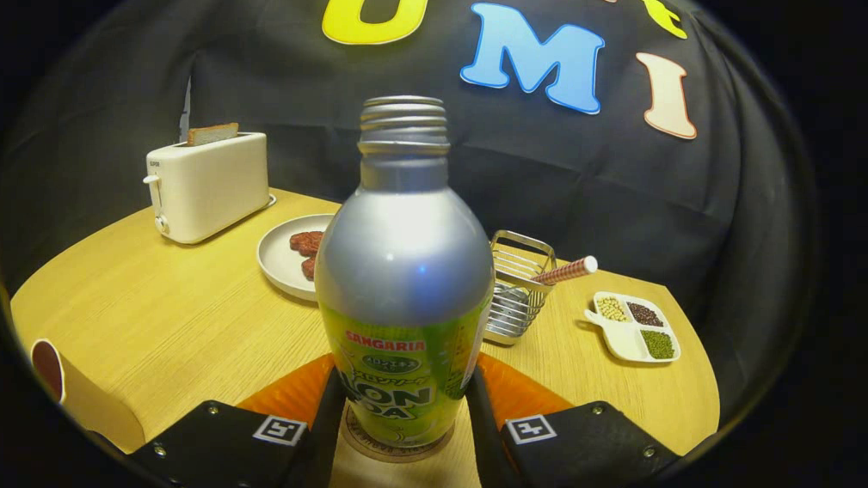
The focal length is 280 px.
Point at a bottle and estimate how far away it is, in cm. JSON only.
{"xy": [404, 265], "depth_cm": 7.3}
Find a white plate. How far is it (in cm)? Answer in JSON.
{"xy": [278, 260], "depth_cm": 35.0}
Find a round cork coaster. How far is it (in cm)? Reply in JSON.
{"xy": [373, 449], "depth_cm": 14.3}
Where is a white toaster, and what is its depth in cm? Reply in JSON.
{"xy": [206, 179], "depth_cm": 35.2}
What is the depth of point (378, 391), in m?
0.093
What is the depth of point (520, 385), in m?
0.102
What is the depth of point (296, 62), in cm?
57.0
